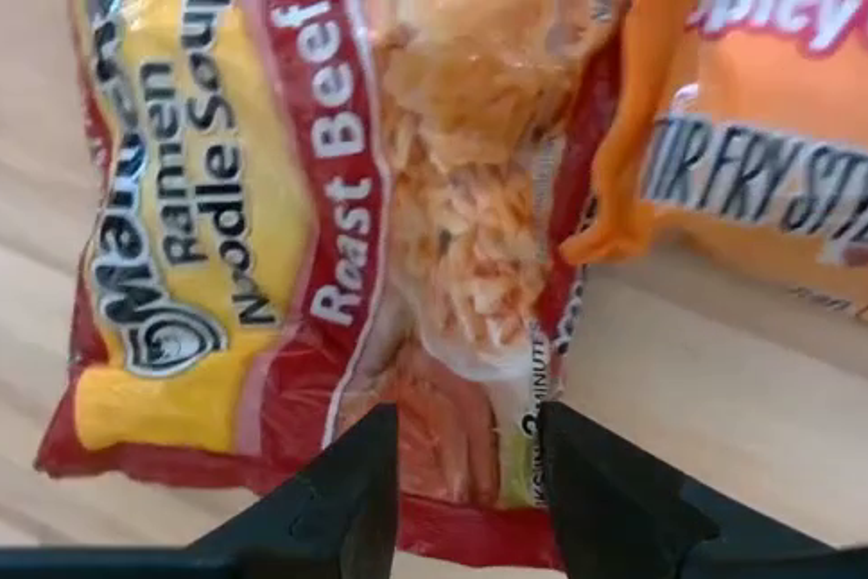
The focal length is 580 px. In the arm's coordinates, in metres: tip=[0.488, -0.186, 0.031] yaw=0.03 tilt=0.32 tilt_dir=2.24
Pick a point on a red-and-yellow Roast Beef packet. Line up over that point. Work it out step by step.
Red-and-yellow Roast Beef packet: pixel (264, 267)
Going straight down, the gripper lands at: (475, 424)
Error right in the picture ~ -0.042 m
Error up in the picture ~ 0.028 m
Picture right, in the arm's axes = (cos(yaw), sin(yaw)) = (cos(0.03), sin(0.03)) = (1.000, 0.030)
Picture up, in the arm's axes = (-sin(yaw), cos(yaw)) = (-0.030, 1.000)
Move = error right * picture right + error up * picture up = -0.042 * (1.000, 0.030) + 0.028 * (-0.030, 1.000) = (-0.043, 0.027) m
New position = tip + move = (0.488, -0.186) + (-0.043, 0.027) = (0.445, -0.159) m
Distance to move = sqrt((-0.043)**2 + 0.027**2) = 0.051 m
Lined up before moving (within 0.02 m)? 0.051 >= 0.02, so no
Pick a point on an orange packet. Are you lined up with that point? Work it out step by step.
Orange packet: pixel (856, 144)
Going straight down, the gripper lands at: (475, 424)
Error right in the picture ~ 0.058 m
Error up in the picture ~ 0.048 m
Picture right, in the arm's axes = (cos(yaw), sin(yaw)) = (cos(0.03), sin(0.03)) = (1.000, 0.030)
Picture up, in the arm's axes = (-sin(yaw), cos(yaw)) = (-0.030, 1.000)
Move = error right * picture right + error up * picture up = 0.058 * (1.000, 0.030) + 0.048 * (-0.030, 1.000) = (0.057, 0.050) m
New position = tip + move = (0.488, -0.186) + (0.057, 0.050) = (0.545, -0.136) m
Distance to move = sqrt(0.057**2 + 0.050**2) = 0.076 m
Lined up (within 0.02 m)? 0.076 >= 0.02, so no
